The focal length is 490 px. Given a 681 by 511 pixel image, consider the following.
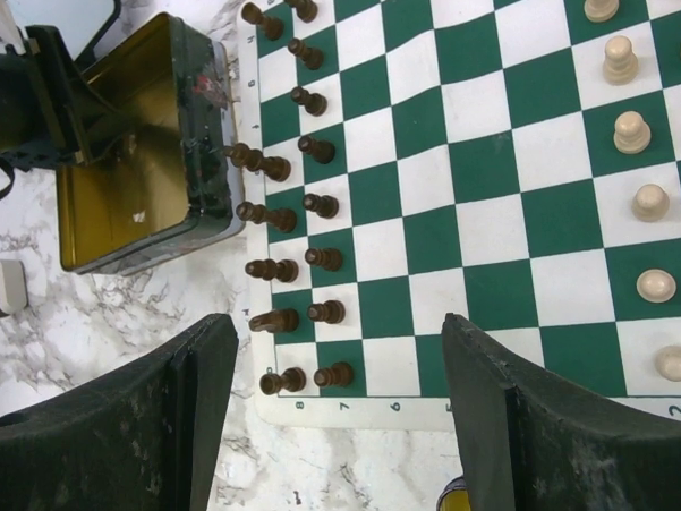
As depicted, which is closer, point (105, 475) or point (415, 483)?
point (105, 475)

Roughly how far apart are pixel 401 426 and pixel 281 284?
131mm

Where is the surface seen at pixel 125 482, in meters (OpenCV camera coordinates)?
(-0.034, 0.036, 0.078)

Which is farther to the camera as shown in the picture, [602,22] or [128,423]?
[602,22]

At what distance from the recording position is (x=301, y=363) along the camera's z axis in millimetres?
344

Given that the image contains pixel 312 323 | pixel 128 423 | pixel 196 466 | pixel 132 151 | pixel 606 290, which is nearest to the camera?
pixel 128 423

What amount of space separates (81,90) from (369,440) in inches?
13.57

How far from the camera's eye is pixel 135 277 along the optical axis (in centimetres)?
45.7

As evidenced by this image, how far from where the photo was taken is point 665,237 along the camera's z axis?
0.231 m

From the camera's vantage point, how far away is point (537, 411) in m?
0.073

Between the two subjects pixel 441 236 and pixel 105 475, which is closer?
pixel 105 475

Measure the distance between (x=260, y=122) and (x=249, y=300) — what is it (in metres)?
0.138

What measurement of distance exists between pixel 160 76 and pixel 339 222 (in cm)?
24.5

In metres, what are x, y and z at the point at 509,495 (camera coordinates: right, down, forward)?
(0.029, 0.041, 0.083)

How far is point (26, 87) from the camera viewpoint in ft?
1.137

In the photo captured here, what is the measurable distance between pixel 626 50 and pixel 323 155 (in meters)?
0.185

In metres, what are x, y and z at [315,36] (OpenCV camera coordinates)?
(-0.018, -0.160, 0.361)

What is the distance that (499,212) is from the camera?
0.276 meters

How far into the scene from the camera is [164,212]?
0.435 m

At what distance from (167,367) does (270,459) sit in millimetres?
284

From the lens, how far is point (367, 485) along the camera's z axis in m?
0.309

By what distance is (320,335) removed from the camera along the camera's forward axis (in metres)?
0.337

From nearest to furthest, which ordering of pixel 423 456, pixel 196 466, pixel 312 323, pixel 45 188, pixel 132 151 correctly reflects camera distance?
pixel 196 466
pixel 423 456
pixel 312 323
pixel 132 151
pixel 45 188
